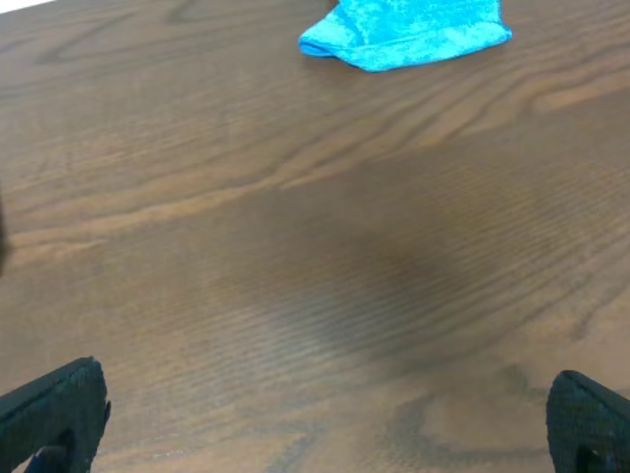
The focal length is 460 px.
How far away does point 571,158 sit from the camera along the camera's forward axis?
0.355 metres

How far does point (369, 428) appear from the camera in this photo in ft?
0.893

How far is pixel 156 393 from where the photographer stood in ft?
0.965

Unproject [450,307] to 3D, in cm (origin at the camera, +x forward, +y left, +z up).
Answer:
(30.5, -9.1, -4.8)

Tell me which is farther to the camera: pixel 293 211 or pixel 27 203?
pixel 27 203

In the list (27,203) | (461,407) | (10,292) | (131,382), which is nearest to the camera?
(461,407)

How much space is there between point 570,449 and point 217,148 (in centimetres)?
35.2

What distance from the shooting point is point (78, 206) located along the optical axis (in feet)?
1.226

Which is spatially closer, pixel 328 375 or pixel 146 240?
pixel 328 375

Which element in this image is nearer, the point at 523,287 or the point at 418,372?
the point at 418,372

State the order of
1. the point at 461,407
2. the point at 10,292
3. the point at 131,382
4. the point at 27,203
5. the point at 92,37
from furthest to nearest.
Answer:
the point at 92,37, the point at 27,203, the point at 10,292, the point at 131,382, the point at 461,407

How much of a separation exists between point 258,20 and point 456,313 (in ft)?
1.179

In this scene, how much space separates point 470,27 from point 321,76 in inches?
5.72

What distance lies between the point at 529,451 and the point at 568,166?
21.5cm

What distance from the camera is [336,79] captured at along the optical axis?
420 millimetres

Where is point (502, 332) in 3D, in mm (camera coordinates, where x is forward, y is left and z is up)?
(293, -122, -63)

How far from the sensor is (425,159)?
36.6cm

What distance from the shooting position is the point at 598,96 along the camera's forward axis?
0.384 meters

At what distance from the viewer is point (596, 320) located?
0.291 metres

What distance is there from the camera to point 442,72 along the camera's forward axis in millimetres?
413

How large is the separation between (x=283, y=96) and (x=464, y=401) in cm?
29.3

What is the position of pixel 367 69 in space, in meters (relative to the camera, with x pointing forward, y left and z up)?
(0.416, -0.049, 0.153)
